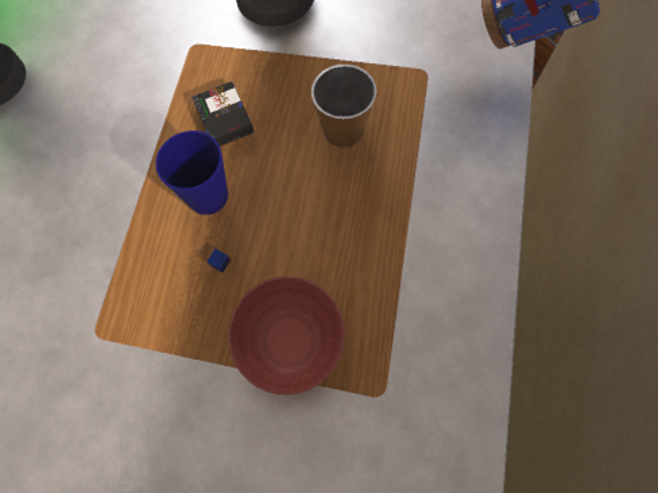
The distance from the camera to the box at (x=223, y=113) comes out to 30.8 inches.
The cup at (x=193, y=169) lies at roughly 29.3 inches from the camera.
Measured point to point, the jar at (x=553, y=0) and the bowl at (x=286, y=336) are 20.4 inches apart.
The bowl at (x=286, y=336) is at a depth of 27.6 inches.
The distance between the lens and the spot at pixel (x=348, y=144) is 30.8 inches.
